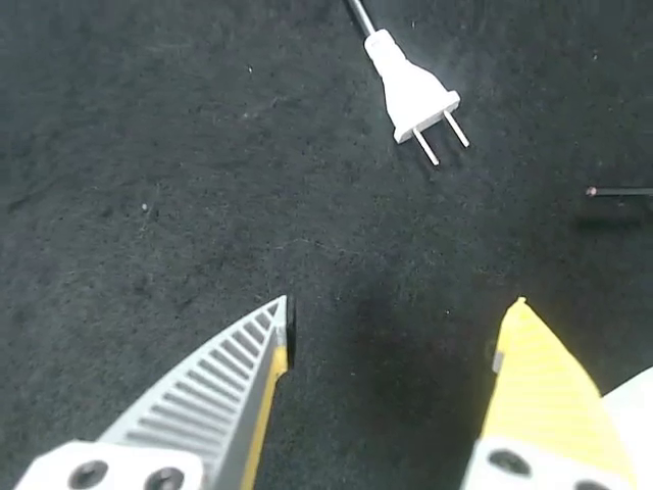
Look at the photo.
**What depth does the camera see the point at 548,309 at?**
168 mm

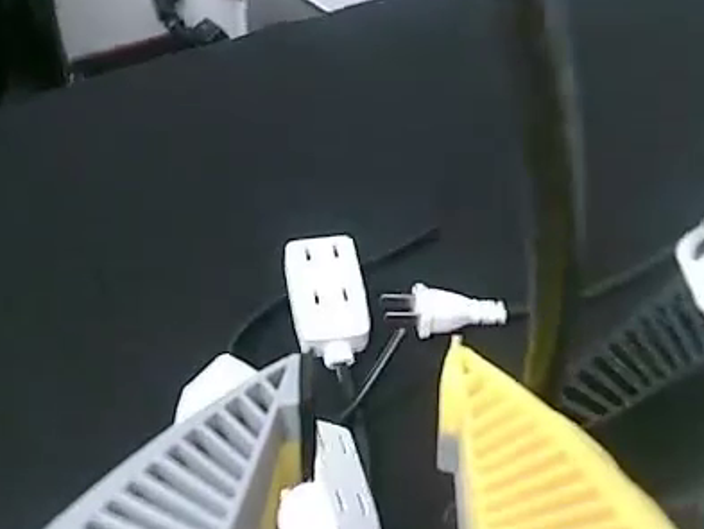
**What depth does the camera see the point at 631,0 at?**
553 mm

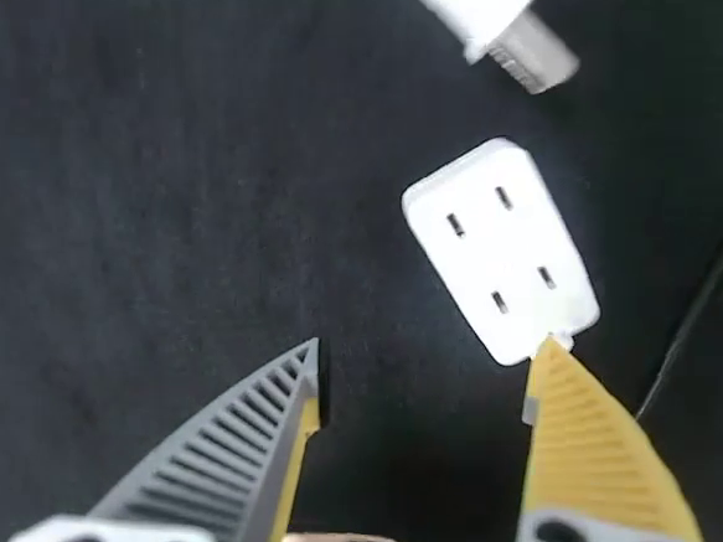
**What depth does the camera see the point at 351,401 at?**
166 mm

